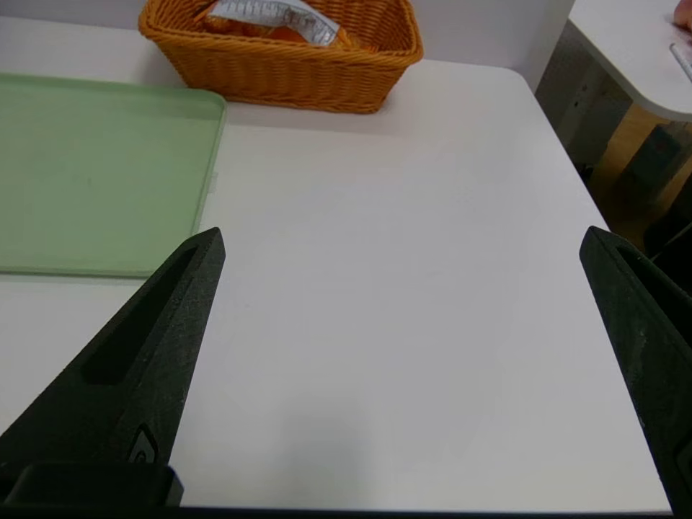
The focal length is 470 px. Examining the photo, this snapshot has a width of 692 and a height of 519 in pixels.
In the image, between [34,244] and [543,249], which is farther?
[543,249]

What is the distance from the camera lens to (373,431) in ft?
1.01

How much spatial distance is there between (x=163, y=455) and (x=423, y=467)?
0.814ft

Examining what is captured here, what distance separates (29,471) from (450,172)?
1.587 feet

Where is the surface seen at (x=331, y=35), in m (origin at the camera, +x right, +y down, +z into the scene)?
(-0.017, -0.254, 0.532)

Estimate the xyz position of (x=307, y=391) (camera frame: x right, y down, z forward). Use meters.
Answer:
(-0.026, 0.091, 0.321)

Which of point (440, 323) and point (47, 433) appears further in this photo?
point (440, 323)

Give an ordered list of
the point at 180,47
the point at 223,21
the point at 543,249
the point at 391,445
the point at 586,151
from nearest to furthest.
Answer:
the point at 391,445
the point at 543,249
the point at 180,47
the point at 223,21
the point at 586,151

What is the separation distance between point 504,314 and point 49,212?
1.283 ft

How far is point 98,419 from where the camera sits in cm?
6.7

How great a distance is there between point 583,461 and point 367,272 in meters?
0.21

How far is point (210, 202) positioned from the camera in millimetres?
431

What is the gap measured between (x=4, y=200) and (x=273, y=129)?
0.26 meters

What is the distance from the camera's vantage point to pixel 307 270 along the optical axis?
39.2cm

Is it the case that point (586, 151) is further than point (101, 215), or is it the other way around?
point (586, 151)

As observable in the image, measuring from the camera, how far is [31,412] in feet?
0.22

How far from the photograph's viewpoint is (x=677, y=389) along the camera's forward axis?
7.7 cm

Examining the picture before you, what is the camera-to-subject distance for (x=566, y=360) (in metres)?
0.36

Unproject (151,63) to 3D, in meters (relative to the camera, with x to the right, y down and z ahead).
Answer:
(-0.235, -0.237, 0.573)

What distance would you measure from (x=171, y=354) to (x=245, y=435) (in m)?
0.23

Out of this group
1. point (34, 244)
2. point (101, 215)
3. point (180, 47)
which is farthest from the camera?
point (180, 47)

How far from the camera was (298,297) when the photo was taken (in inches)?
14.68

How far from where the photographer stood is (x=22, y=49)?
0.56 metres
